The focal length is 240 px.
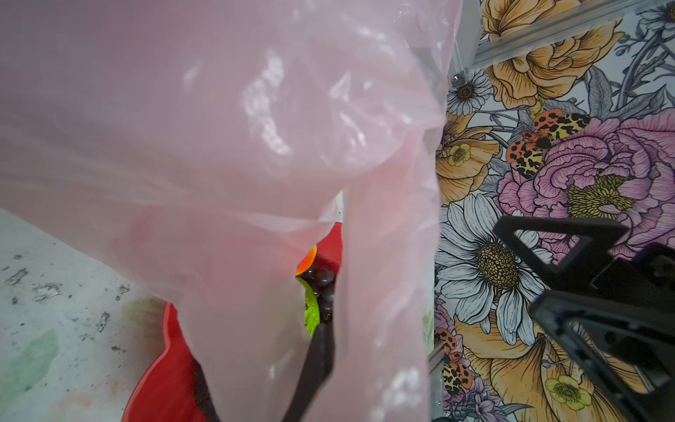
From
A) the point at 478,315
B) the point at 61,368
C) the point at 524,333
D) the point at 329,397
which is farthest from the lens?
the point at 478,315

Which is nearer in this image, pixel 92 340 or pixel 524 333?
pixel 92 340

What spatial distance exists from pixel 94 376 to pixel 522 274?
742 millimetres

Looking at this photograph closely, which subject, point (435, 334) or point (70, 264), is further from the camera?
point (435, 334)

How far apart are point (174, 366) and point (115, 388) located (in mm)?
50

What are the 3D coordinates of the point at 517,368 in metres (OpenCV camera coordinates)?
(0.441, 0.361, 0.554)

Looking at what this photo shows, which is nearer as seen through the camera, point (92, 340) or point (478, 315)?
point (92, 340)

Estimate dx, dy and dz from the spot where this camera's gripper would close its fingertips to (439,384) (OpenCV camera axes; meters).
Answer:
(0.308, 0.419, 0.561)

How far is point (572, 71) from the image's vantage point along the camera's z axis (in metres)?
0.531

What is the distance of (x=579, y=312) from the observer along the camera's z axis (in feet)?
0.375

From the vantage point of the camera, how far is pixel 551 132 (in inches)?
21.64

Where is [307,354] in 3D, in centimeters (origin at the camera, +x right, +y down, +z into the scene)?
(-0.7, 4.6, 7.7)

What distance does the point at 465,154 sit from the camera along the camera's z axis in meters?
0.670

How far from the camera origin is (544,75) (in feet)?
1.852

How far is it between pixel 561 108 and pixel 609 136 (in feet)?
0.336

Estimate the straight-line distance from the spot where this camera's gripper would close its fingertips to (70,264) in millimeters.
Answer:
184

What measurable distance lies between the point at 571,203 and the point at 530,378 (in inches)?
14.88

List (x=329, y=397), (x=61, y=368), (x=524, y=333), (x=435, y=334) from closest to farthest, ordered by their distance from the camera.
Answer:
1. (x=329, y=397)
2. (x=61, y=368)
3. (x=524, y=333)
4. (x=435, y=334)

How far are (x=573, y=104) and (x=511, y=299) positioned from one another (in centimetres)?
43.6

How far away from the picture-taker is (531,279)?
55.0 centimetres

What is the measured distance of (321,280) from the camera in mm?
256

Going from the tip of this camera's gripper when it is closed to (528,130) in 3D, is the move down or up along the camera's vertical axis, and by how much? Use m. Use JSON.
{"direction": "up", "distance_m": 0.217}

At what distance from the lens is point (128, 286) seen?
0.586ft

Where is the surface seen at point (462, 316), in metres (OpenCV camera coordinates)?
(0.361, 0.286, 0.641)

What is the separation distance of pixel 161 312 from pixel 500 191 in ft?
2.354

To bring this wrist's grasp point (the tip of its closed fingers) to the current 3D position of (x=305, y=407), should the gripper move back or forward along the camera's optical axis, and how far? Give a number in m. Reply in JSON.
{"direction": "back", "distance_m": 0.036}

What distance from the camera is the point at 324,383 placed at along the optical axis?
2.56 inches
